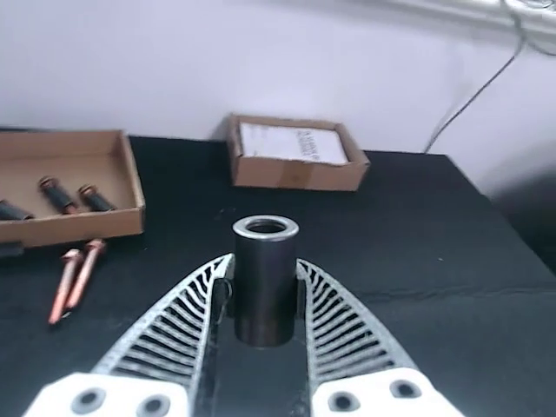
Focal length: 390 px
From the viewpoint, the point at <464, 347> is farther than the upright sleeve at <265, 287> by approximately 0.29 m.
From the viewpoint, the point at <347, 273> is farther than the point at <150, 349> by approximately 0.37 m.
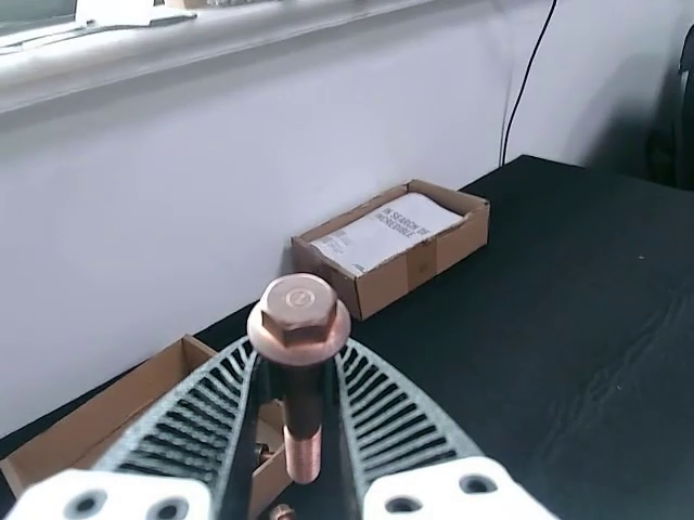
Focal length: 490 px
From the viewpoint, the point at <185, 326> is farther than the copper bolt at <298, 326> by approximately 0.37 m.
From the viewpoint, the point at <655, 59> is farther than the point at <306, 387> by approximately 0.74 m.
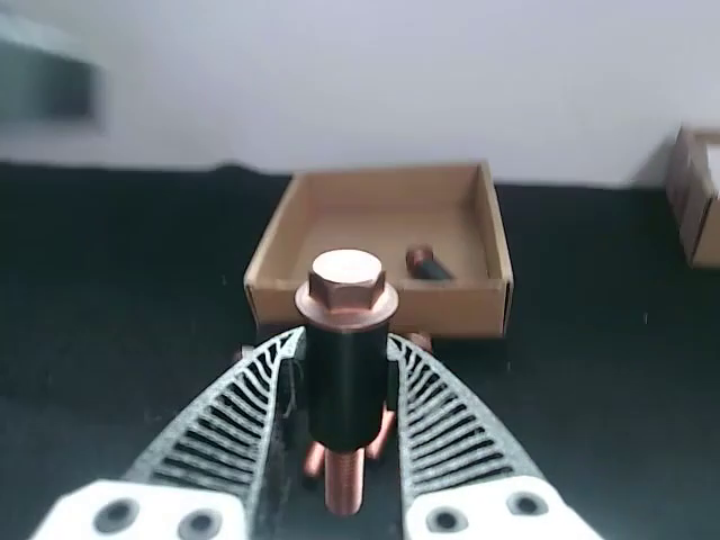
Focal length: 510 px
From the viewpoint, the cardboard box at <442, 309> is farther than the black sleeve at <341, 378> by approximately 0.18 m.
